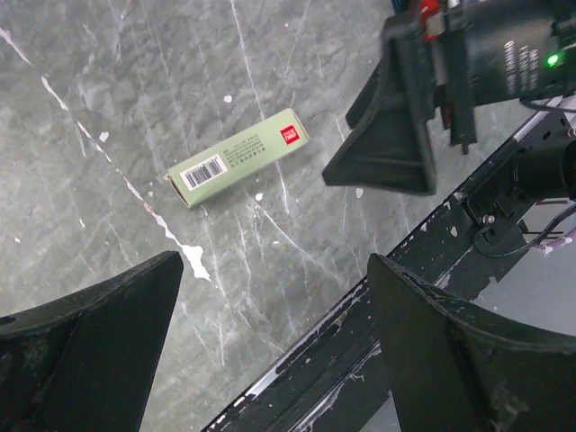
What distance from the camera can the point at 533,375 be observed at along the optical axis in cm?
5.6

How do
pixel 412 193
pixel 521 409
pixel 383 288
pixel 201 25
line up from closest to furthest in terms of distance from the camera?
1. pixel 521 409
2. pixel 383 288
3. pixel 412 193
4. pixel 201 25

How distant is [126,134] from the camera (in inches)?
11.77

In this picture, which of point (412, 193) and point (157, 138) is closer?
point (412, 193)

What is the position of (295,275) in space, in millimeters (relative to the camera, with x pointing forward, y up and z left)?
(345, -56, -8)

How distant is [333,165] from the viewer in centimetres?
24.2

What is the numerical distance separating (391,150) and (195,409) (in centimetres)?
27.7

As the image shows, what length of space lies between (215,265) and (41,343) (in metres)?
0.25

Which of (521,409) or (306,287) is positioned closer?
(521,409)

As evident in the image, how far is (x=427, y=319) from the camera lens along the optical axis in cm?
9.4

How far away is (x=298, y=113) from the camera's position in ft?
1.14

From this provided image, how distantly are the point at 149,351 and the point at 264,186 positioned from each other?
228 millimetres

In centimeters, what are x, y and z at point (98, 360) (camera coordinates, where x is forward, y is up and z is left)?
(9.1, -3.7, 4.9)

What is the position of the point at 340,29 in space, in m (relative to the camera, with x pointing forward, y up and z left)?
(0.362, 0.196, -0.055)

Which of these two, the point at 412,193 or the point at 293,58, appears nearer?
the point at 412,193

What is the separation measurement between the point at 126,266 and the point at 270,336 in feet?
0.48

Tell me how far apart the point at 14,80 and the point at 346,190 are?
300 mm

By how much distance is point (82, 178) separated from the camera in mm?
288

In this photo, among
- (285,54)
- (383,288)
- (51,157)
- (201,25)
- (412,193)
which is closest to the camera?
(383,288)

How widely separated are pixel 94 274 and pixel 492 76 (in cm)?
31.4

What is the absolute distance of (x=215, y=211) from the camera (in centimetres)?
32.1

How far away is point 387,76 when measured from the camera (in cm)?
17.3

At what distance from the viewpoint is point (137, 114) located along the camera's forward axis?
0.30 meters
